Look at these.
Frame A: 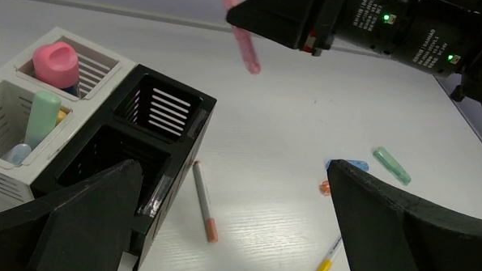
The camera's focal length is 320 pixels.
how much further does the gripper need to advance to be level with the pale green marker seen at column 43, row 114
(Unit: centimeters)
11.2 cm
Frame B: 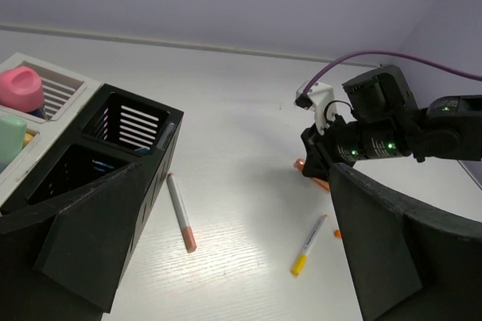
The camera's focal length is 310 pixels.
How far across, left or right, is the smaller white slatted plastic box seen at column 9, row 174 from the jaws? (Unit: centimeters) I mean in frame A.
left: 19.2 cm
